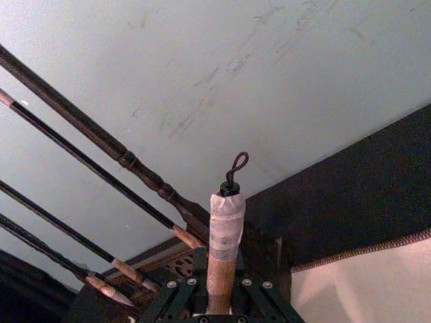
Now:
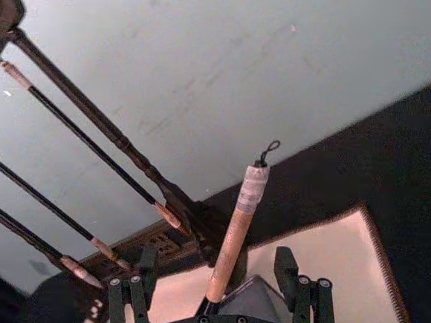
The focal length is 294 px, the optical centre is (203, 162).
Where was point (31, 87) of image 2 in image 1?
[13, 103]
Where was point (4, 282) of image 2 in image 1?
[53, 280]
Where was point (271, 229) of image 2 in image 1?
[319, 246]
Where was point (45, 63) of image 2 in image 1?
[24, 73]
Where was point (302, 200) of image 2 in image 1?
[357, 211]
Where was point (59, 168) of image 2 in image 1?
[85, 174]
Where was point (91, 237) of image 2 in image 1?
[112, 259]
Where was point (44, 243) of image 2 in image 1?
[67, 262]
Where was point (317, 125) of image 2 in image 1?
[373, 111]
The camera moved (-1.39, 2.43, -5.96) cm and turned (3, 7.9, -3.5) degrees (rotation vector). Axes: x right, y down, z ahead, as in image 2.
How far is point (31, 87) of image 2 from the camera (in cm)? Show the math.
Same point in image 1: (13, 103)
Lens distortion: small
Without the rotation = (13, 103) rotated by (-3, -7.9, 3.5) degrees = (-44, 100)
Disparity in x = -44 − 31 = -75 px
Pixels from centre = -44 − 203 = -247 px
Depth = (focal length × move right − pixels from centre × move ahead) / disparity = (294 × (-1.39) − (-247) × (-5.96)) / (-75) = (-408.66 − 1472.12) / (-75) = -1880.78 / (-75) = 25.1 cm
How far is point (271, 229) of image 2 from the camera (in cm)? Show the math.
Same point in image 1: (319, 246)
Lens distortion: small
Without the rotation = (319, 246) rotated by (-3, -7.9, 3.5) degrees = (270, 265)
Disparity in y = 265 − 229 = 36 px
Pixels from centre = 265 − 162 = 103 px
Depth = (focal length × move down − pixels from centre × move ahead) / disparity = (294 × 2.43 − 103 × (-5.96)) / 36 = (714.42 − (-613.88)) / 36 = 1328.3 / 36 = 36.9 cm
